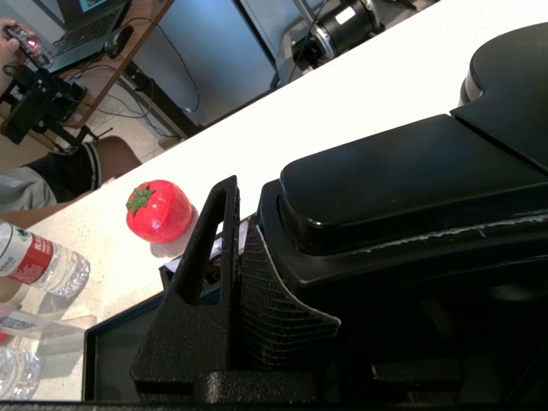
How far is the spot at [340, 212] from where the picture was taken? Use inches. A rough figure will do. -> Around 3 inches
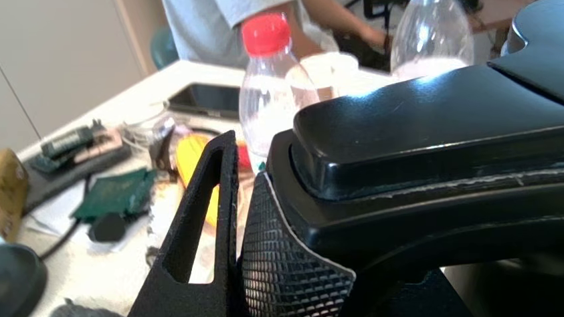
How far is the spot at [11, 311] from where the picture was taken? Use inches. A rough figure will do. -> Around 14 inches
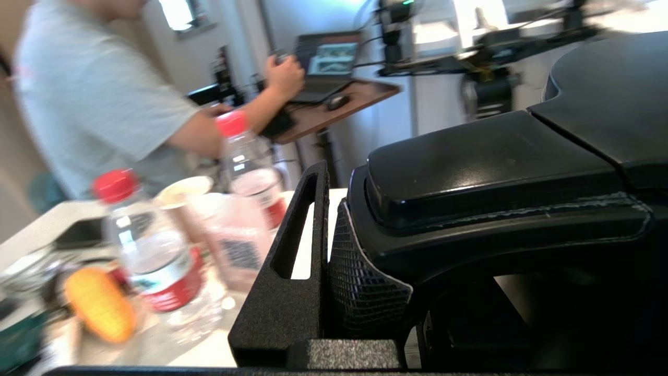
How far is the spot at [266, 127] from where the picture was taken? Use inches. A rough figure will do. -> Around 41 inches
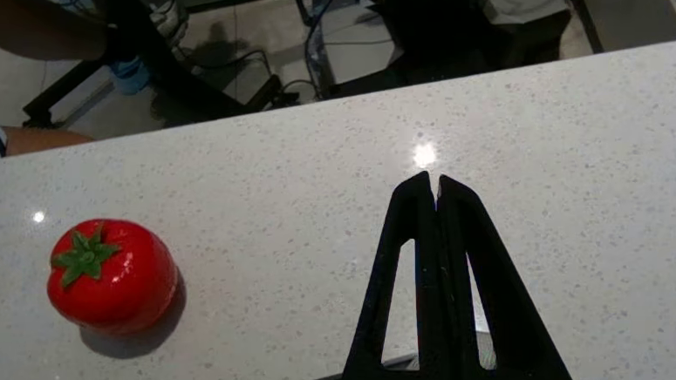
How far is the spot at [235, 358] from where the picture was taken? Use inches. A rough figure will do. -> Around 15 inches
